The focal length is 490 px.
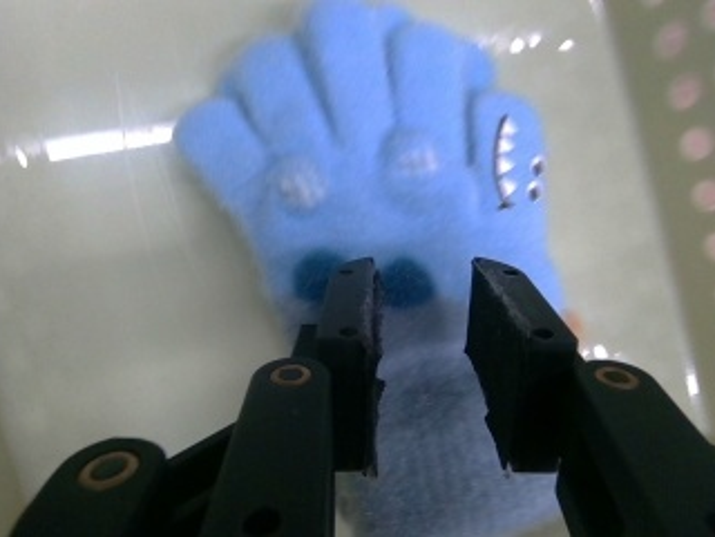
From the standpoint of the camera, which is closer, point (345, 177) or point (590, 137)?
point (345, 177)

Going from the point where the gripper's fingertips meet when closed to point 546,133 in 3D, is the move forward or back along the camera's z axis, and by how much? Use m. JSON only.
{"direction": "forward", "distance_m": 0.035}

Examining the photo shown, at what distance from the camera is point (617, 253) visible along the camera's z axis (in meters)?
0.151

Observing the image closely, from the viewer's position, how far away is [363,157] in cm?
10.2

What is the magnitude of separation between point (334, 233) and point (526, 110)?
6.7cm

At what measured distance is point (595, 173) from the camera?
0.150 m

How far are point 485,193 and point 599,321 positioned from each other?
0.240ft

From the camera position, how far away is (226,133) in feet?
0.362

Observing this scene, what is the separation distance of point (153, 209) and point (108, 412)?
0.055m

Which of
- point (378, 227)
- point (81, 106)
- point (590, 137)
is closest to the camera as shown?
point (378, 227)

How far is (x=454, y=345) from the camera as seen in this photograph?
103mm

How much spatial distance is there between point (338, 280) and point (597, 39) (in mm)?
126

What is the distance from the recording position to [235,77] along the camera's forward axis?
0.118 metres

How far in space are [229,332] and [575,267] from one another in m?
0.107

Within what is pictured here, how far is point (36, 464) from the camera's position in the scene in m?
0.128

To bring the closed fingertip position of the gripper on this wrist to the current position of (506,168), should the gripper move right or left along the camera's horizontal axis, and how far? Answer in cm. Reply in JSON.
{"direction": "right", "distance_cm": 2.3}

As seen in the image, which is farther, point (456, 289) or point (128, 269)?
point (128, 269)

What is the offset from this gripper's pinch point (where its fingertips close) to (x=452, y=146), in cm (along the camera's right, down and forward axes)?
(0.8, -3.8, 0.6)

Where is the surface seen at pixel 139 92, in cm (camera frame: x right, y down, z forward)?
(-5.8, -4.7, 13.1)

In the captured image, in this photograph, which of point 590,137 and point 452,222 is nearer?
point 452,222

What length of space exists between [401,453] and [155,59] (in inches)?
4.63

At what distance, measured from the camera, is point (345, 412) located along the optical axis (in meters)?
0.075

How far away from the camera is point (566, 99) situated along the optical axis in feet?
0.488

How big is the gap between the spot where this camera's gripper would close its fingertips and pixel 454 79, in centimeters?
5.9

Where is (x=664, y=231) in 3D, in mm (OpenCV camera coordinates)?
(100, -12, 151)

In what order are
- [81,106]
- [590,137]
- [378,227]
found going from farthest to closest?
[590,137] > [81,106] > [378,227]

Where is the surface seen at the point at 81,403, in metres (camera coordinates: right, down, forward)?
(-0.072, 0.035, 0.130)
